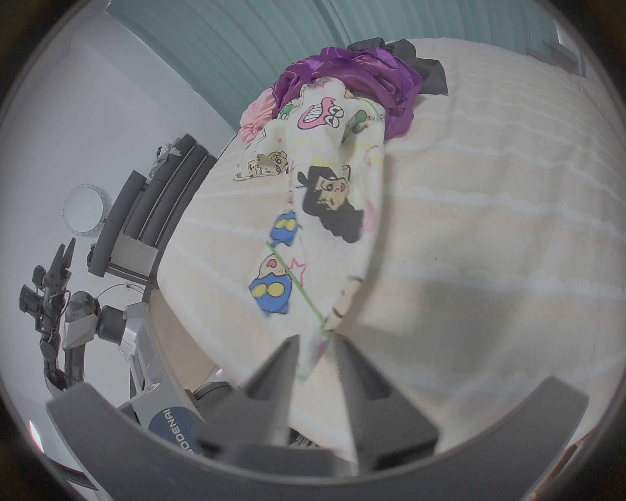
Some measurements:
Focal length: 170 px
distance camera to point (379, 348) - 10.4 centimetres
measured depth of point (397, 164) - 15.5 centimetres
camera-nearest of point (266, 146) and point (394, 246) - Point (394, 246)
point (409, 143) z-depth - 15.7 centimetres
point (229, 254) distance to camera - 22.6 centimetres
